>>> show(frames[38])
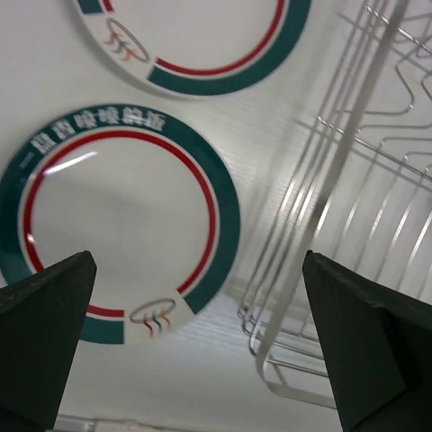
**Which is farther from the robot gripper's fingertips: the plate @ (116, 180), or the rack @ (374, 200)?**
The rack

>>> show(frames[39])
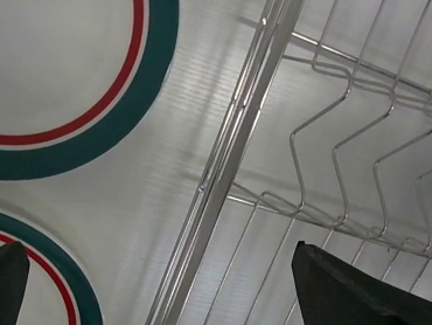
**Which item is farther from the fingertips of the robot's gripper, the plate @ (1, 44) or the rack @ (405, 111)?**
The rack

